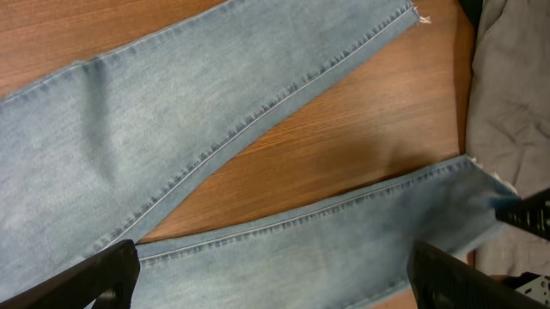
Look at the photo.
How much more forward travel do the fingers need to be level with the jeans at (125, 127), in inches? 9.7in
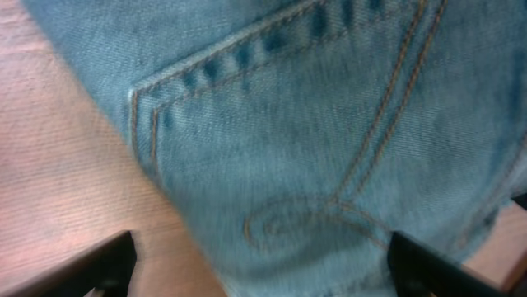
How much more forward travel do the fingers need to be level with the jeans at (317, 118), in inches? 2.3in
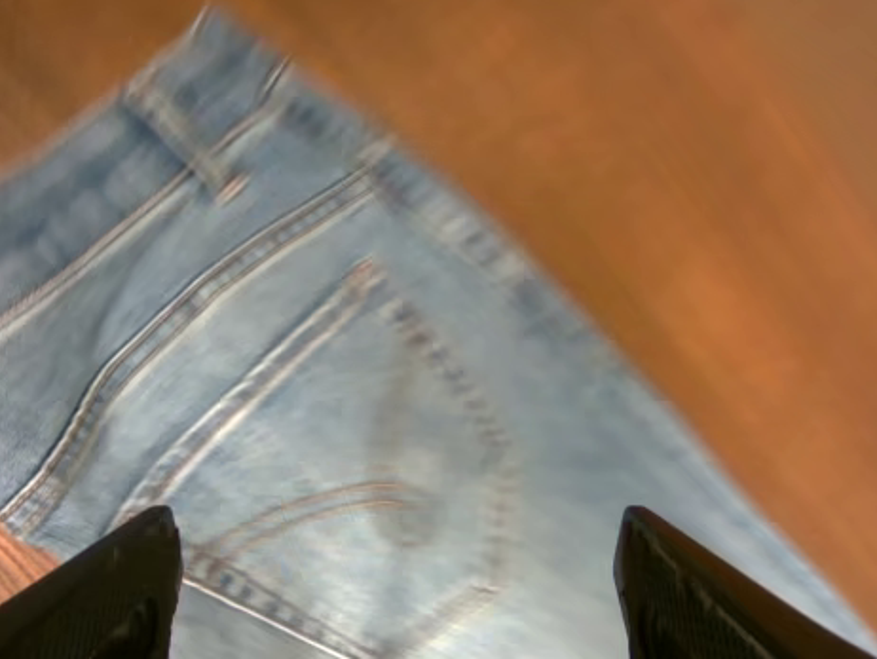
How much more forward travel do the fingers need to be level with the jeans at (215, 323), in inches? 6.1in
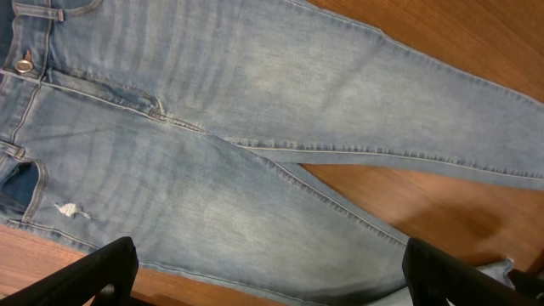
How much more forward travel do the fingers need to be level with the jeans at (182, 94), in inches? 11.7in
